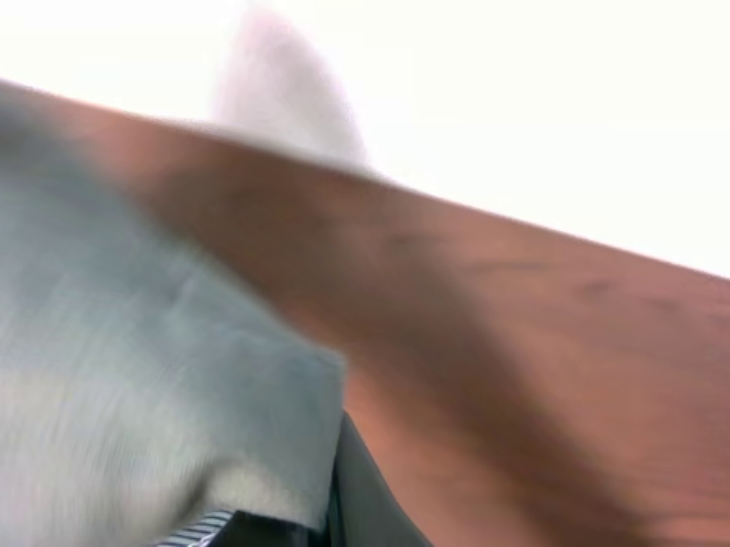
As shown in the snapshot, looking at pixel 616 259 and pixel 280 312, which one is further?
pixel 616 259

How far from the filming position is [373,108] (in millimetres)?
581

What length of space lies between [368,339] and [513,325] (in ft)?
0.555

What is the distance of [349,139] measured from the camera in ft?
2.051

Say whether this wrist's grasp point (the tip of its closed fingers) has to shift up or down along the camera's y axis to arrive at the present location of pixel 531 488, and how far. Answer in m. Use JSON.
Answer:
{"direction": "down", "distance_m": 0.168}

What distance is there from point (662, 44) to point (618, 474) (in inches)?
15.89

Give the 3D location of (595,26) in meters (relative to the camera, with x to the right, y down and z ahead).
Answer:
(0.207, -0.223, 0.466)

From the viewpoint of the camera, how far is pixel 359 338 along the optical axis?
534 millimetres

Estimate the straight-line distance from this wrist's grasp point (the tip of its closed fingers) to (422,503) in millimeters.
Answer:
403

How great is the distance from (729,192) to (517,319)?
262 mm

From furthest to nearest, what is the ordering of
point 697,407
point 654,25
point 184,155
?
point 184,155 → point 697,407 → point 654,25

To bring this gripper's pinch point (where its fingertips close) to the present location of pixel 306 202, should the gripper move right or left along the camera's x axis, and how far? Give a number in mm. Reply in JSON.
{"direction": "left", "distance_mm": 65}

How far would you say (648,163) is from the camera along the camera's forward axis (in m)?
0.568

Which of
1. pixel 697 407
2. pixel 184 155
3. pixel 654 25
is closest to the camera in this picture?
pixel 654 25

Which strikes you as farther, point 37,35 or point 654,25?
point 37,35

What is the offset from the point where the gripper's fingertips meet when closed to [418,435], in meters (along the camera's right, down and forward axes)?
(0.062, 0.123, 0.393)

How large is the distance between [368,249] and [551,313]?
0.224 m

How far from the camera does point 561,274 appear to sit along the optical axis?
0.635m

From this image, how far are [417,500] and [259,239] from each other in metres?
0.328

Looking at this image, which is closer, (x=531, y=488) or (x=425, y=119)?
(x=531, y=488)

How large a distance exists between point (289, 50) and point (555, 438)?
1.629 feet

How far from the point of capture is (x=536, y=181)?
61.7cm

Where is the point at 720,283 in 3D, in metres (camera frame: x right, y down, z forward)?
(0.449, 0.012, 0.675)

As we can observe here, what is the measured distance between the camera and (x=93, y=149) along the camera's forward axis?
611mm

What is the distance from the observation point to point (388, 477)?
0.460 metres

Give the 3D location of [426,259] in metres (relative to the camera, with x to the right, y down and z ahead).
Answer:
(0.073, -0.018, 0.609)

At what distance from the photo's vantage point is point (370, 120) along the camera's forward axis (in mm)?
595
